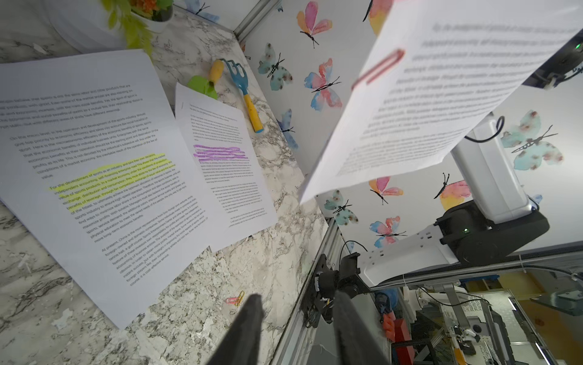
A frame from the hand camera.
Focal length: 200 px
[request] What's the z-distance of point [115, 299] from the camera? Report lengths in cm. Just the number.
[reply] 23.9
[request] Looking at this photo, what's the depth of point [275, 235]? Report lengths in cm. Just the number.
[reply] 51.6
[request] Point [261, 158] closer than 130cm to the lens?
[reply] yes
